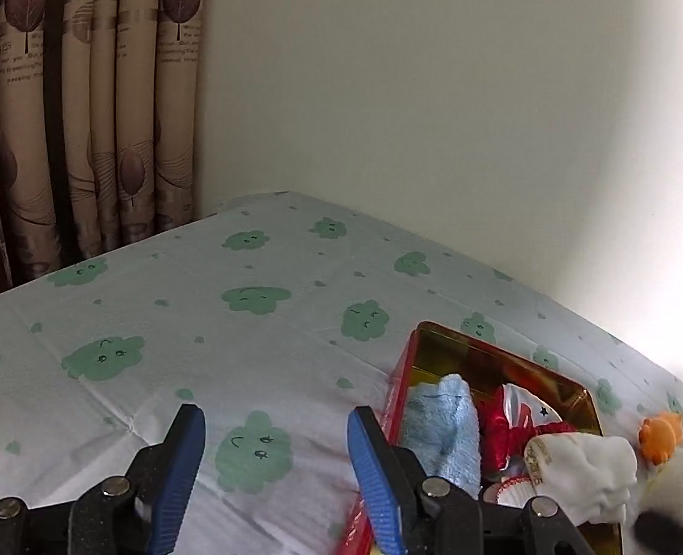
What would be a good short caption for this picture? Robot gripper beside a box of cloth items
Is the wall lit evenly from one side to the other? No, the wall is noticeably brighter toward the right side.
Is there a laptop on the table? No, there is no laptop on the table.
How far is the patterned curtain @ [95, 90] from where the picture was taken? It's about 48.8 cm away.
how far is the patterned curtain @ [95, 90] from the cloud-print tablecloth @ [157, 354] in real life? Somewhere around 52.6 cm.
